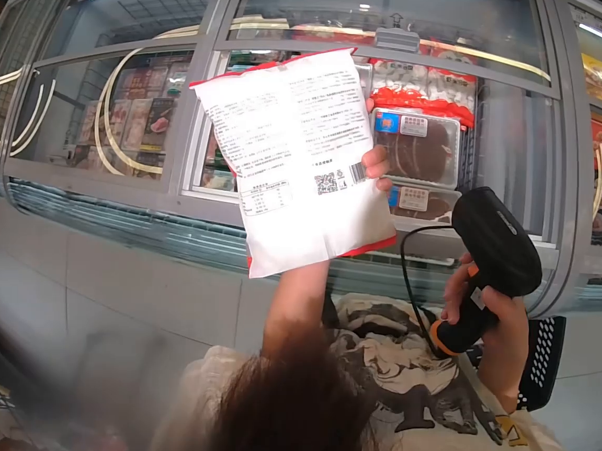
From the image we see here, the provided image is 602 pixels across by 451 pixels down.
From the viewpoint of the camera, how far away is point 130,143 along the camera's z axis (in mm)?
847

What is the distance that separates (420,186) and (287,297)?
481 mm

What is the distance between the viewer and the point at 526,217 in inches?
20.29

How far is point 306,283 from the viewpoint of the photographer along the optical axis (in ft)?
1.25

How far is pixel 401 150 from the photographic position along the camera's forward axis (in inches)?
28.64

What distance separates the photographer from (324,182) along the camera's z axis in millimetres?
297

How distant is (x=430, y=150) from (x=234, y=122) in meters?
0.58

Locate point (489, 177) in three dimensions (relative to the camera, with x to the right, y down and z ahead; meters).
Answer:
(0.460, -0.110, 0.683)

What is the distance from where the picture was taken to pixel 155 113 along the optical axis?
848 mm

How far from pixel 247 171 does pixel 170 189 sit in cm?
33.1

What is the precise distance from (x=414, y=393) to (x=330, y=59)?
1.036 feet

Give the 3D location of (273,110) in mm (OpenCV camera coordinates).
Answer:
(-25, -100, 269)

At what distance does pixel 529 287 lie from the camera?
210mm

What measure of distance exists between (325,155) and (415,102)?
0.66 m

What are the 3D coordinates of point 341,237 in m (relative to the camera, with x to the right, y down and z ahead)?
(0.040, 0.012, 0.320)

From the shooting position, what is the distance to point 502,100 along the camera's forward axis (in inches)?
25.03

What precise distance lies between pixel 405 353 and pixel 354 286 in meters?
0.26

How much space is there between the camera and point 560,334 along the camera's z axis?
2.437ft

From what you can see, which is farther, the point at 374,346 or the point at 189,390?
the point at 374,346
